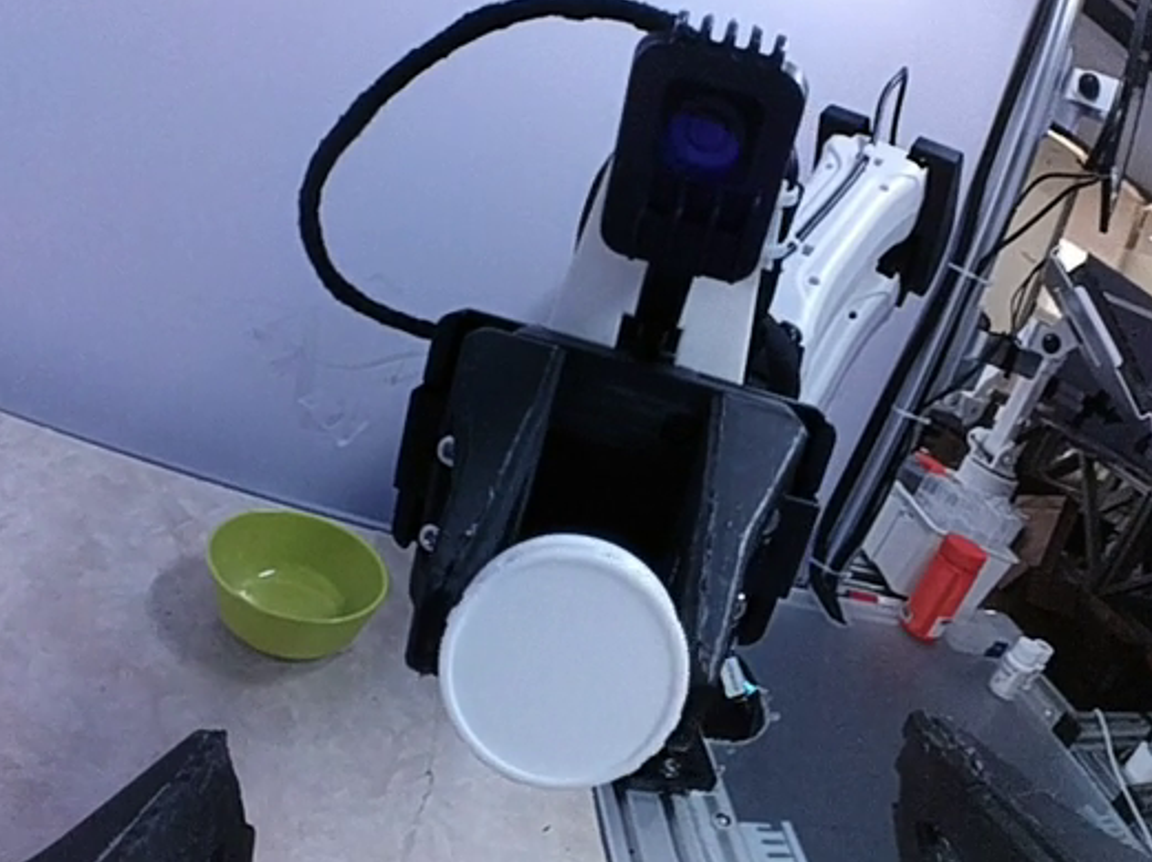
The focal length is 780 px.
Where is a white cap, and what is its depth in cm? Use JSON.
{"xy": [564, 655], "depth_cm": 8.4}
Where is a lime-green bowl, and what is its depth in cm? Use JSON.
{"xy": [299, 582], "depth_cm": 48.2}
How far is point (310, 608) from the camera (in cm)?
46.8
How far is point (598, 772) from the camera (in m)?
0.082
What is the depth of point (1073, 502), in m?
3.158
